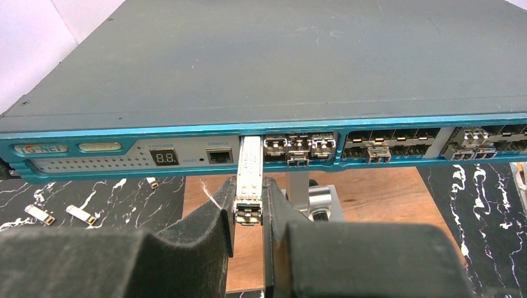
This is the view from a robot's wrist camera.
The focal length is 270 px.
How far is the metal post at pixel (320,202) from me, looking through this camera (cm)? A rough figure will do. Reply in plain English. 40 cm.
Tell me the distance between the plug at pixel (250,180) and the metal post at pixel (320,202). Answer in cm. A rough figure will do. Reply in plain English. It comes to 29 cm.
How far back from the lens is the plug at pixel (250,180) (cm)? A rough figure will do. Reply in plain English. 13 cm.
